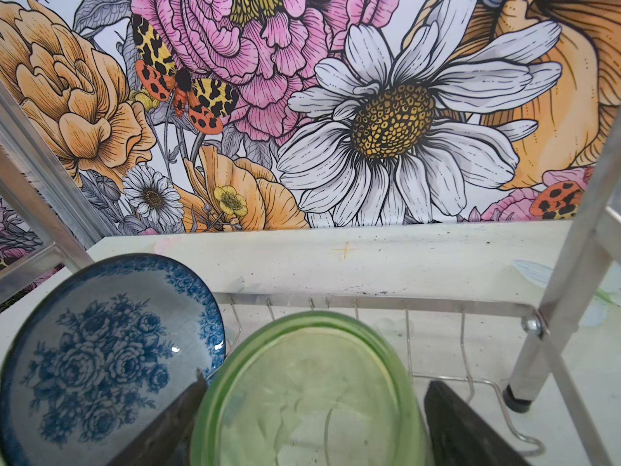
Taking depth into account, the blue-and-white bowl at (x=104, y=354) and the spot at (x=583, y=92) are 19.0 inches apart.
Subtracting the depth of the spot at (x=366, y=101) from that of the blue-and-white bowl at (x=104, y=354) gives -6.4 inches.
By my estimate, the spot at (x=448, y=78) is 11.8 inches from the camera.
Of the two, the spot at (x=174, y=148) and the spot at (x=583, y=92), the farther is the spot at (x=174, y=148).
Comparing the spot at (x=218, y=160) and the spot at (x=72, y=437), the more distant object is the spot at (x=218, y=160).
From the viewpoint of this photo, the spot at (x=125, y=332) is 7.2 inches away.
